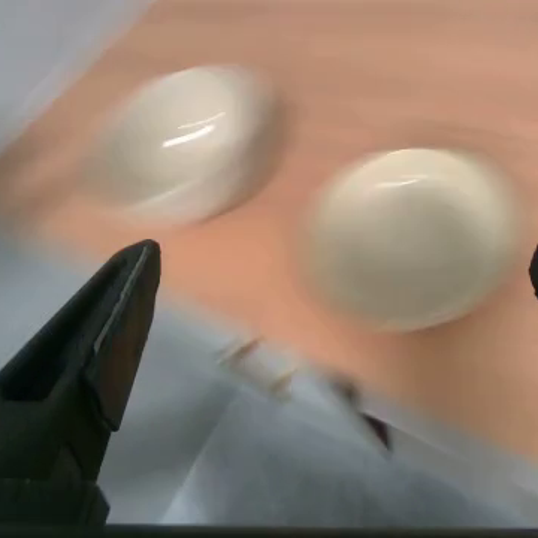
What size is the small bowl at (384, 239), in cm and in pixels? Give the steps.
Physical span ~ 13.5 cm
Edges: (305, 239), (514, 239)
Span in the image = 514 - 305 = 209 px
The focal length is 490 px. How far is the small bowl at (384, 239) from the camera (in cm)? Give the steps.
Depth = focal length * physical span / span in the image = 490 * 13.5 / 209 = 31.7 cm
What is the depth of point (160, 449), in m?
1.04
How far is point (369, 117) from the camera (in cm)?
39.3
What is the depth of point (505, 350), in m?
0.26
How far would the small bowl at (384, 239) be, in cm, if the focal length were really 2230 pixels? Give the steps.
Depth = focal length * physical span / span in the image = 2230 * 13.5 / 209 = 144.0 cm
